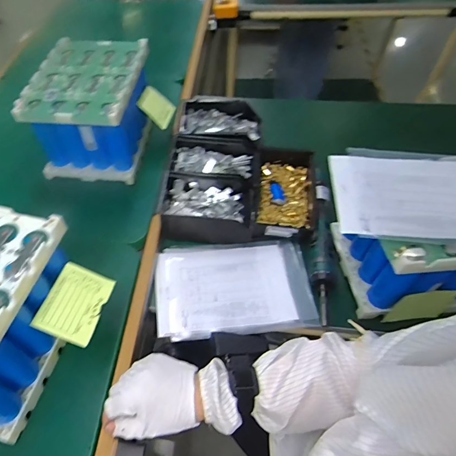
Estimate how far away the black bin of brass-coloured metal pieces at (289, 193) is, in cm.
65.8
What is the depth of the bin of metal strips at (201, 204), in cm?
64.5
